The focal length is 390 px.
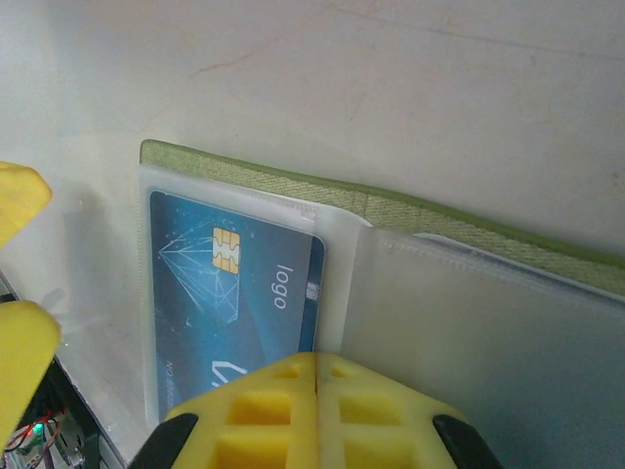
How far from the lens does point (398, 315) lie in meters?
0.084

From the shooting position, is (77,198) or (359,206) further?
(77,198)

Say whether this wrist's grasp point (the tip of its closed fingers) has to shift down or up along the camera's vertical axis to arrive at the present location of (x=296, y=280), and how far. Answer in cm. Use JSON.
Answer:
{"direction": "up", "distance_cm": 2.3}

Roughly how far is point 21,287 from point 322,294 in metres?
0.373

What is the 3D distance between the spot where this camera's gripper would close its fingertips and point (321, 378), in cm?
1.8

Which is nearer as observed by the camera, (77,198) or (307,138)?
(307,138)

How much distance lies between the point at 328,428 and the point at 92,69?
0.175 m

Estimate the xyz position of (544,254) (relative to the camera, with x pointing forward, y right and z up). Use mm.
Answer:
(65, 40, -3)

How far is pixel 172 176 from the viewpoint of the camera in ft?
0.370

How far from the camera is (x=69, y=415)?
0.291 metres

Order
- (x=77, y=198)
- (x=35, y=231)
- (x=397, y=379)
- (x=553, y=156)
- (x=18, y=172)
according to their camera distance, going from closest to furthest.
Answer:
(x=553, y=156) → (x=397, y=379) → (x=18, y=172) → (x=77, y=198) → (x=35, y=231)

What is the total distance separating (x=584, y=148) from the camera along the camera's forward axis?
0.060 meters

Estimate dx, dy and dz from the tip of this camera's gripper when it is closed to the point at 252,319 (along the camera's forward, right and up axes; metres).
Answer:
(0.009, -0.017, 0.011)

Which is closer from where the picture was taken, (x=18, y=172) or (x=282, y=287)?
(x=282, y=287)

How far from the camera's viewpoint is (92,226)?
202 mm

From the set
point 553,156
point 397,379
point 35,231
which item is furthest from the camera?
point 35,231

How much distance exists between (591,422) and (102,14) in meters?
0.195

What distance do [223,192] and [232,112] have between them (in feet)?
0.088

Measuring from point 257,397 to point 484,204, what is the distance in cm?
5.6

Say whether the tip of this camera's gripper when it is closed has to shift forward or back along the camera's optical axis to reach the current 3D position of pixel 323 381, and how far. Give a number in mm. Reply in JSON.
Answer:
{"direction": "back", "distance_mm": 18}

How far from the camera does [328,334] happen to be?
0.093 m

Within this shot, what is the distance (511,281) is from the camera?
0.070 m

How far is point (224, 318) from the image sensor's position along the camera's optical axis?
4.34 inches

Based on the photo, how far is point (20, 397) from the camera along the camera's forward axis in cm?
8.9

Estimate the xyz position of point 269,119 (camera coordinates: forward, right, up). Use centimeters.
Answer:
(10.3, -1.1, 3.1)

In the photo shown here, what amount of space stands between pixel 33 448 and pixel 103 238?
0.889ft

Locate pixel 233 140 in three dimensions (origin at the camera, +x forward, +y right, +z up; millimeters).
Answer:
(114, -23, 28)
